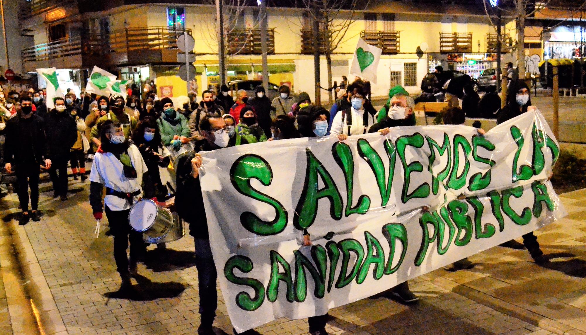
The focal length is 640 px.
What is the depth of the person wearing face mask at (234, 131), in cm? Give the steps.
Edge pixels: (227, 113), (235, 145)
Physical size ≈ 28.0 cm
Size in the image = √((235 - 227)² + (145 - 113)²) = 33 px
Depth = focal length · physical size / size in the image = 640 · 28.0 / 33 = 543.0 cm
